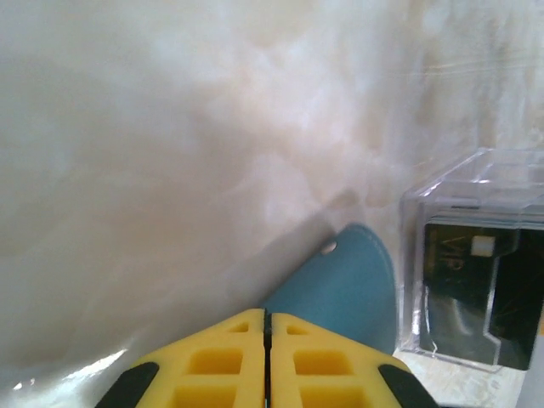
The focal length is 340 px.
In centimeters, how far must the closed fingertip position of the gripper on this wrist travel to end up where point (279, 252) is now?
3.2

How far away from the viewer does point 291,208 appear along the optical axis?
0.119 meters

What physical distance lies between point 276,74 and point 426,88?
94 mm

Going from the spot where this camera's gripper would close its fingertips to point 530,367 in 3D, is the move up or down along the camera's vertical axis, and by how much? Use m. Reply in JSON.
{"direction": "down", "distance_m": 0.051}

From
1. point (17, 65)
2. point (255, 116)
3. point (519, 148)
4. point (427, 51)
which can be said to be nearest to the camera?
point (17, 65)

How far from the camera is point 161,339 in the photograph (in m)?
0.097

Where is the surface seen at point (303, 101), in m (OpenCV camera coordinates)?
(0.012, -0.035, 0.111)

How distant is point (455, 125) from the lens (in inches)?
7.40

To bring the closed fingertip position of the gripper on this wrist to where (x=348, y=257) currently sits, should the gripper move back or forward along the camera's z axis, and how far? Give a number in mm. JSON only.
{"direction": "forward", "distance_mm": 34}

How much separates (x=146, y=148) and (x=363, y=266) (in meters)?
0.091

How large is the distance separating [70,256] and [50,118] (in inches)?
1.21

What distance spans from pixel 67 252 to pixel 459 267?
170mm

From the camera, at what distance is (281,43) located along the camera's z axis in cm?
10.1

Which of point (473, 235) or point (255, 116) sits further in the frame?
point (473, 235)

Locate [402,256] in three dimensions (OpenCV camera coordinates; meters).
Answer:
(0.073, 0.026, 0.179)

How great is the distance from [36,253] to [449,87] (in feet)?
0.632

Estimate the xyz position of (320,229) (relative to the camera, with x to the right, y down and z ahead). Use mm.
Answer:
(21, 9, 131)

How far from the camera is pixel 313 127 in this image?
11.7 centimetres

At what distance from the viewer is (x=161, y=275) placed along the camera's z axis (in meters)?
0.092

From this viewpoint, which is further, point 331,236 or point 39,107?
point 331,236

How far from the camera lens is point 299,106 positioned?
4.36 inches

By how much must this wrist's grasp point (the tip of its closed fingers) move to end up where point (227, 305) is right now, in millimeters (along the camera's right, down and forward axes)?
(-14, -2, 16)

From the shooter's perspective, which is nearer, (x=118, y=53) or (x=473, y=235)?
(x=118, y=53)

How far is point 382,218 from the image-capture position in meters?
0.159

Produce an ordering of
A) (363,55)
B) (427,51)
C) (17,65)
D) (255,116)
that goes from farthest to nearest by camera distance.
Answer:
(427,51) → (363,55) → (255,116) → (17,65)

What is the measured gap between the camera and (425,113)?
0.537 ft

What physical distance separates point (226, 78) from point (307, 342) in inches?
2.77
